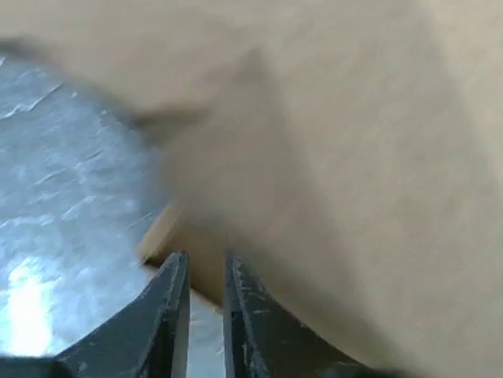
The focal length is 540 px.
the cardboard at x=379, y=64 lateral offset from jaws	right 0.080 metres
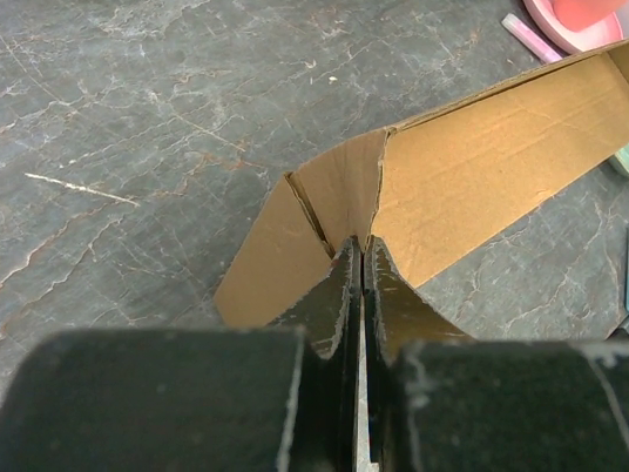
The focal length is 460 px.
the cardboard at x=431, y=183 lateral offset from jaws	right 0.028 metres
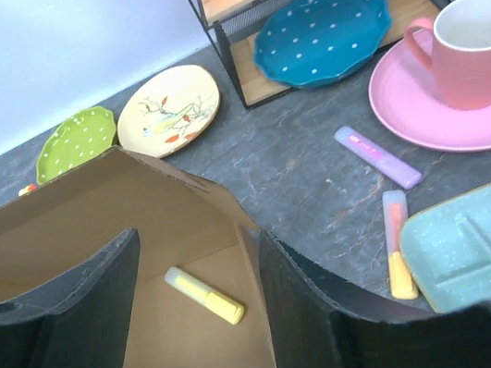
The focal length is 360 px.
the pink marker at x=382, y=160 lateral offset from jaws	right 0.213 metres
